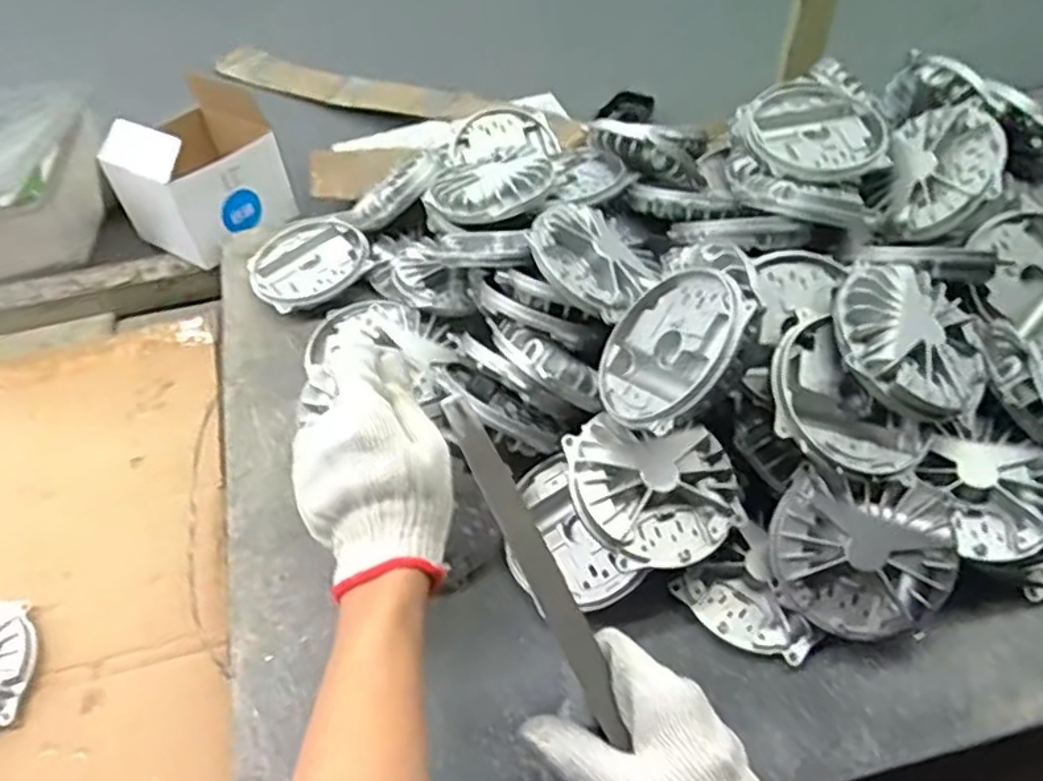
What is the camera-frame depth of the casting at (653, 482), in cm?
48.5
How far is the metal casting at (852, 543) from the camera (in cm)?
48.1
